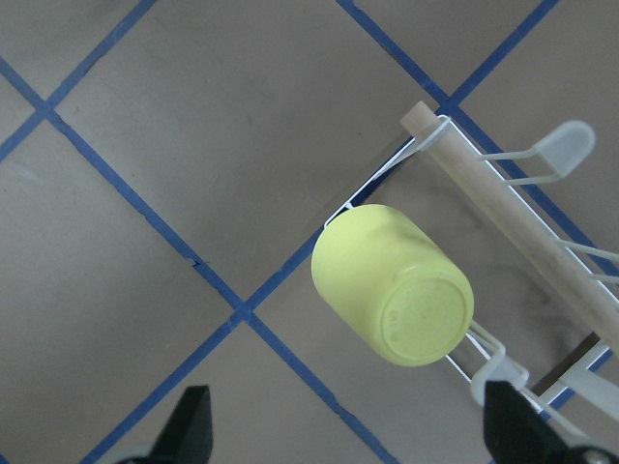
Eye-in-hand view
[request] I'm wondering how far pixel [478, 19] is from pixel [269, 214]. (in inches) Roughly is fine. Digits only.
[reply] 9
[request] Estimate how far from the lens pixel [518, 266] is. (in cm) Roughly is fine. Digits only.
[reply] 37
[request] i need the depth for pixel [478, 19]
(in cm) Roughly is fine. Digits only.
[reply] 37
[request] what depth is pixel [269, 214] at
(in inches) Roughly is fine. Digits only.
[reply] 15
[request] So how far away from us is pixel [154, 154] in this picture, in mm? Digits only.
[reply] 376
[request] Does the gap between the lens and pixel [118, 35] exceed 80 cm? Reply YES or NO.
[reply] NO.
